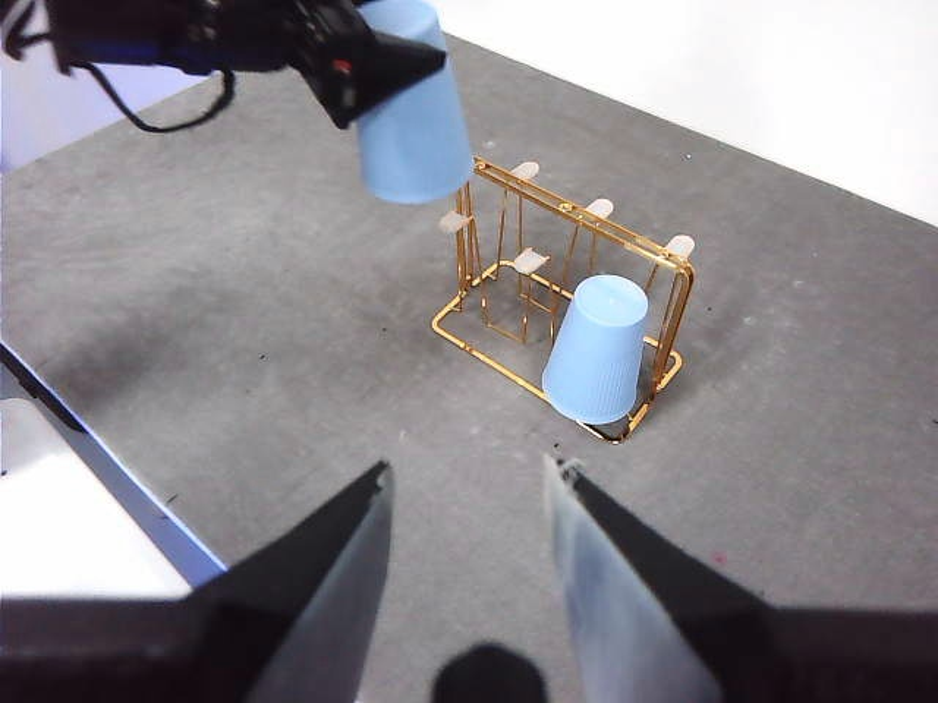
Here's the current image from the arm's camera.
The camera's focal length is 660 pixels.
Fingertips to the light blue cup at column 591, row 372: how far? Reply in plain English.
I'd put it at 39.4 centimetres.
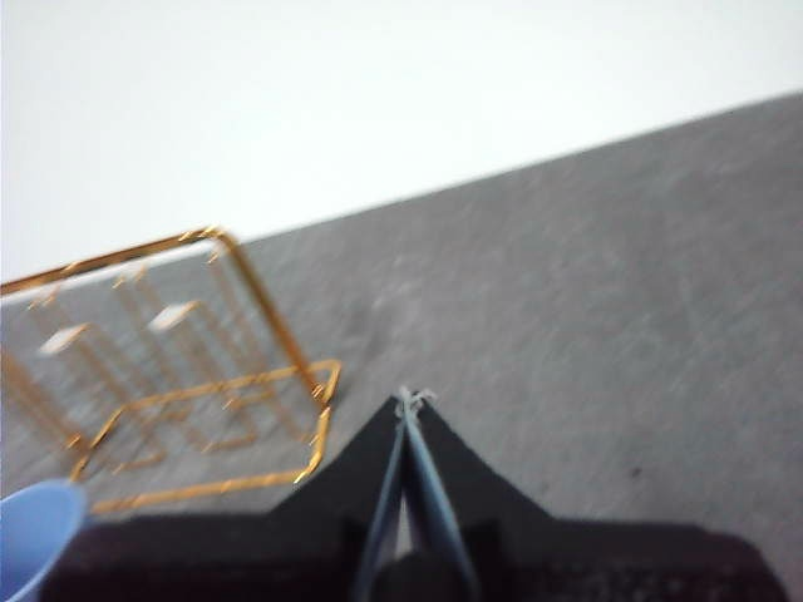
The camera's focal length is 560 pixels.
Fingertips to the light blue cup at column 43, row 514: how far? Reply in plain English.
I'd put it at 28.4 centimetres.
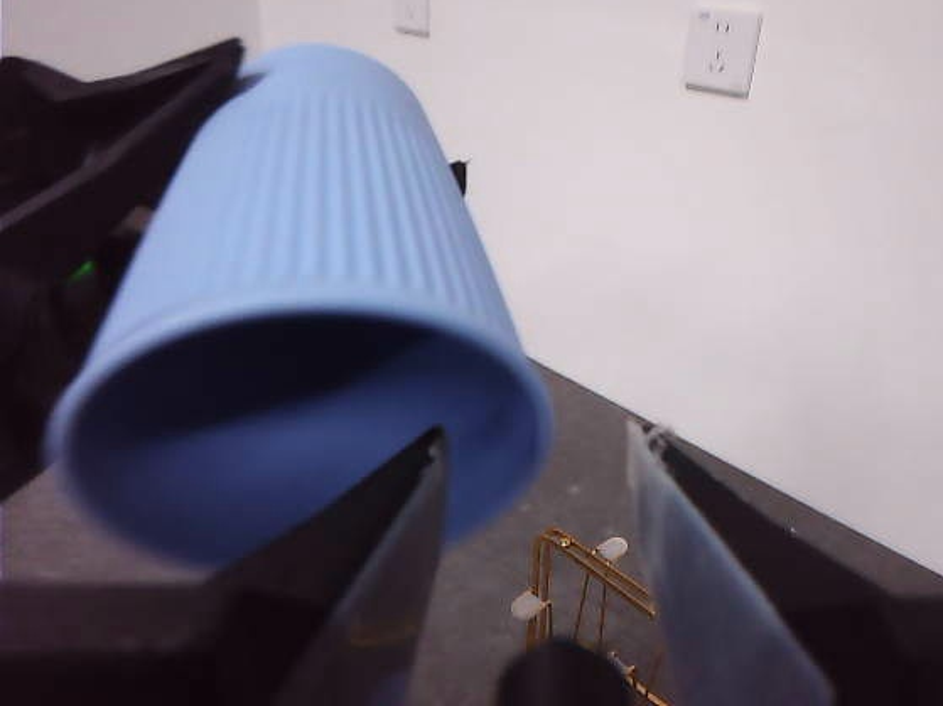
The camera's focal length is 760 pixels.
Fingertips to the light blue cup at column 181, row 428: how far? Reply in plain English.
I'd put it at 7.6 centimetres.
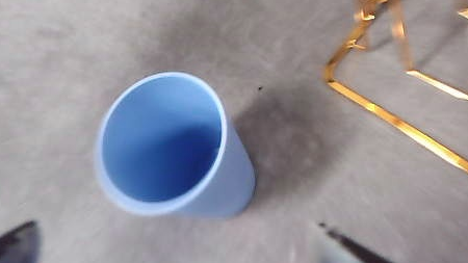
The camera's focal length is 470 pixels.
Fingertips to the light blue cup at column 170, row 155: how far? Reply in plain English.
I'd put it at 22.3 centimetres.
